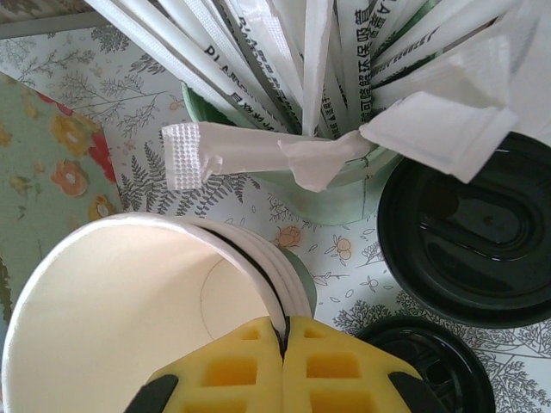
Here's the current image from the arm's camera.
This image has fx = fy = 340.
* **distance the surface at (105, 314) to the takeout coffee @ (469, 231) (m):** 0.150
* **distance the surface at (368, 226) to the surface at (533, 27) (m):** 0.171
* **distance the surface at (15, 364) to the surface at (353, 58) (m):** 0.167
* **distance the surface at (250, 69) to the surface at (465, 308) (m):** 0.138
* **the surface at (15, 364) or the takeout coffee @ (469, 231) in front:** surface at (15, 364)
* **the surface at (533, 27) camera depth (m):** 0.219
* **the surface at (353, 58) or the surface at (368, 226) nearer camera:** surface at (353, 58)
